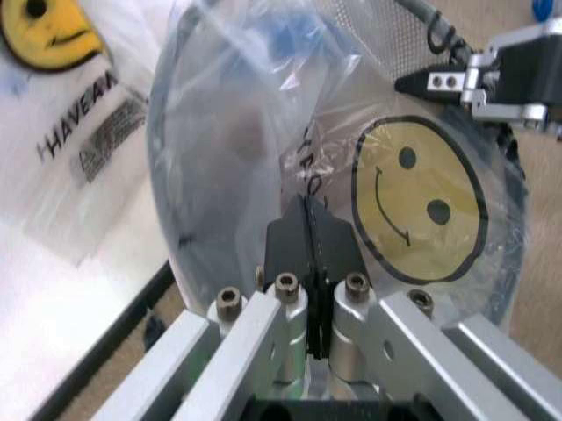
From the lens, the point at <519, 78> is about 6.4 inches away.
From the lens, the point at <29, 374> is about 17.4 inches away.
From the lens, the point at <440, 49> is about 8.7 inches away.
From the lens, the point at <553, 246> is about 19.9 inches away.
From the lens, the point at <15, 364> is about 16.3 inches away.
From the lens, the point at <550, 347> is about 17.7 inches away.
